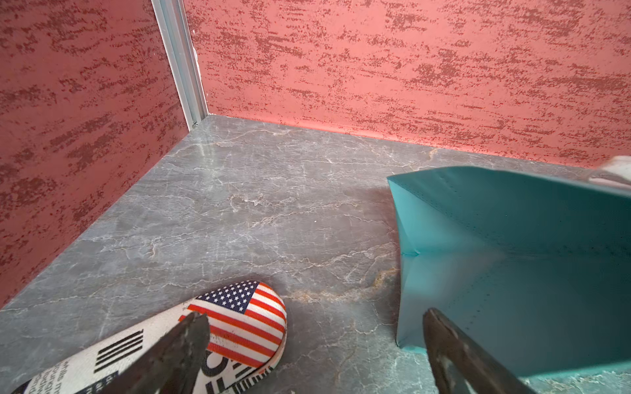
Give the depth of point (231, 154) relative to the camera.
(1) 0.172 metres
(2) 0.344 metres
(2) 0.344 metres
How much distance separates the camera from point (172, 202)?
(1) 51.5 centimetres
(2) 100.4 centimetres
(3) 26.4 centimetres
(3) 26.4 centimetres
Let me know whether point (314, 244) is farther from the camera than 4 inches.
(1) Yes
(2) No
(1) Yes
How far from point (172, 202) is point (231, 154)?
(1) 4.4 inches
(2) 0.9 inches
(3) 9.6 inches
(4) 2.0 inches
(1) 4.4 inches
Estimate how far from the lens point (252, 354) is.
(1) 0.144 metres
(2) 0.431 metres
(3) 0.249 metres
(1) 0.144 metres
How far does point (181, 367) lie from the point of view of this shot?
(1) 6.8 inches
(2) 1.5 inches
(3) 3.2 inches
(3) 3.2 inches
